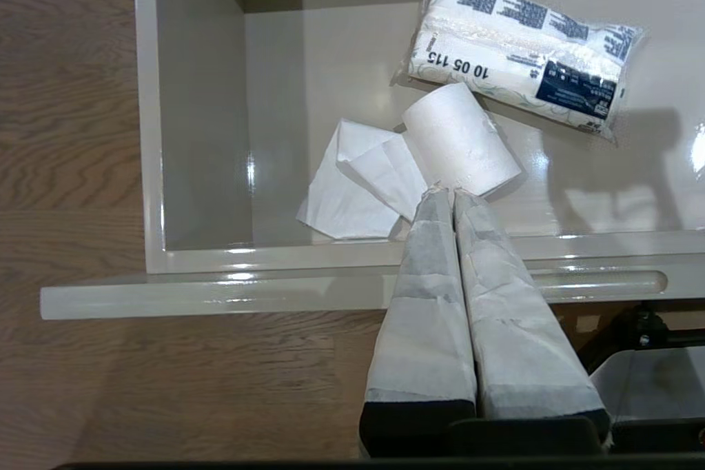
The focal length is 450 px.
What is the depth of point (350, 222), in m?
0.43
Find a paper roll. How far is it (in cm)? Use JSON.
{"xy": [466, 158], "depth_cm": 39.1}
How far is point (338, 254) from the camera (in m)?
0.29
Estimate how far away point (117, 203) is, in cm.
87.6
